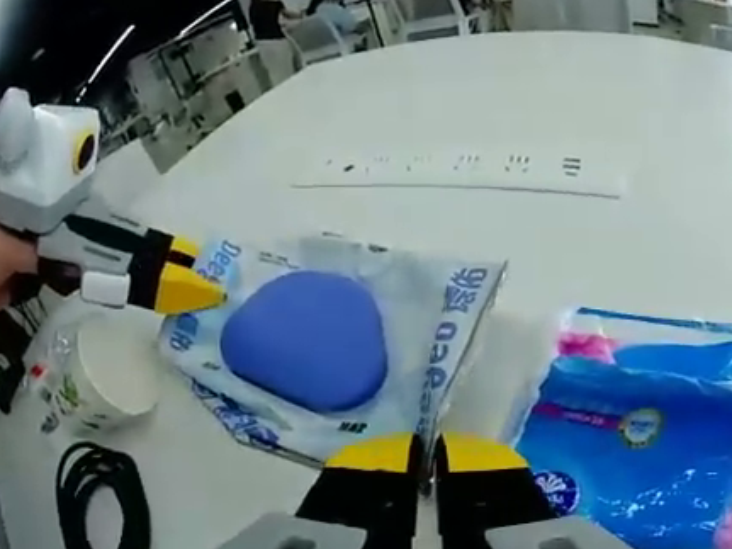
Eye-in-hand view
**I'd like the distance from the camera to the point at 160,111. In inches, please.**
163.4 inches

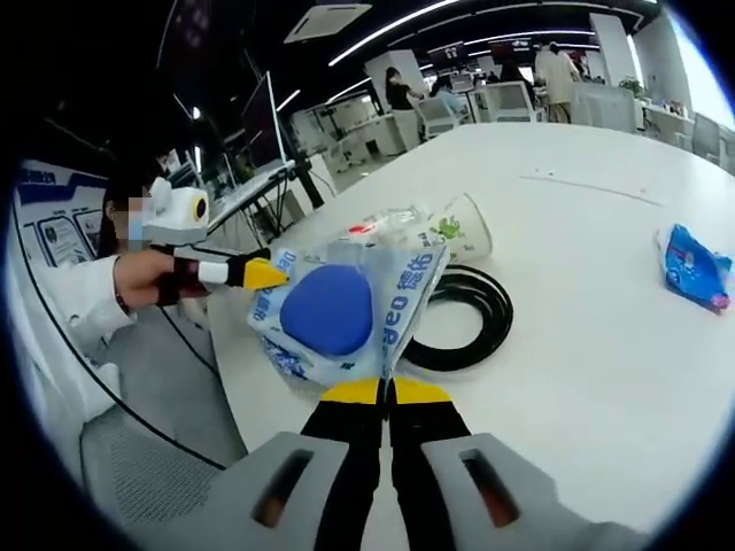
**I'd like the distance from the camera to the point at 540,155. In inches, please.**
16.7 inches

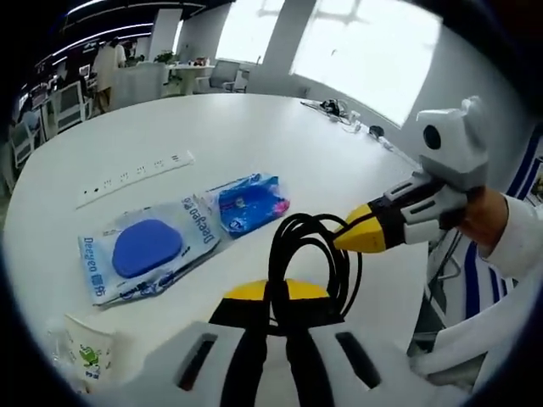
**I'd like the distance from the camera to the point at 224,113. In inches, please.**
24.0 inches

